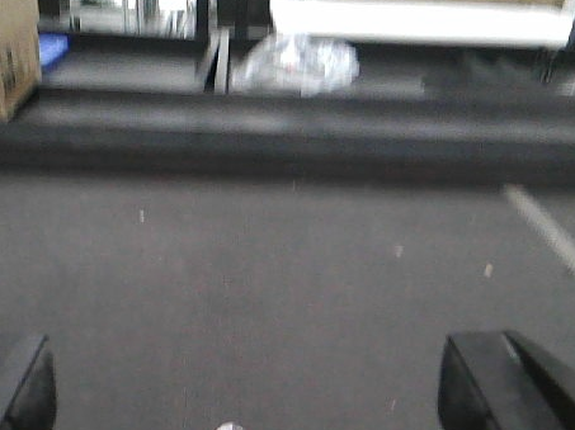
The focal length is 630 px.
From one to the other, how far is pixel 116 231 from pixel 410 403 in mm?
378

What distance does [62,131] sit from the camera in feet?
2.637

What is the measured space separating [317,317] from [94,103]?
2.152 feet

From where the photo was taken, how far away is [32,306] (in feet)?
1.932

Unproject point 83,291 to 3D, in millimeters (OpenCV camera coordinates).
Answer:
(-204, 77, 617)

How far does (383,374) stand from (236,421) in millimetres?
139

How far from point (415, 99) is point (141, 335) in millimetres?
716

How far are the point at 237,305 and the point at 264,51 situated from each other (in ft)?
3.555

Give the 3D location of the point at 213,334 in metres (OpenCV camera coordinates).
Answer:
(-0.068, 0.111, 0.578)

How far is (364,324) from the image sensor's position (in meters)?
0.610

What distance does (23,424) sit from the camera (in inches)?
3.76

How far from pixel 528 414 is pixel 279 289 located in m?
0.553

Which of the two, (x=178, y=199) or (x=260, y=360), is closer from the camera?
(x=260, y=360)

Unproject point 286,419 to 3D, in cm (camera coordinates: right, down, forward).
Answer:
(-0.1, 16.1, 49.9)

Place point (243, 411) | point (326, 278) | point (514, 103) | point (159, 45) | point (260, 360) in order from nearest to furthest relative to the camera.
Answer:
point (243, 411), point (260, 360), point (326, 278), point (514, 103), point (159, 45)

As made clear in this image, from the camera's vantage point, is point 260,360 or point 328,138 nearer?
point 260,360

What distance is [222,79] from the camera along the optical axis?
1.458 metres

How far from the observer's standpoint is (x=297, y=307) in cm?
62.1

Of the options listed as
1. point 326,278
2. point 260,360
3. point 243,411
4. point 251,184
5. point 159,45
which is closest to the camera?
point 243,411

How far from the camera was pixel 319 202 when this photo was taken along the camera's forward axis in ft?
2.674

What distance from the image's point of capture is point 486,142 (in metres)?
0.845

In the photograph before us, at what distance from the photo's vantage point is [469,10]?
2.311 metres
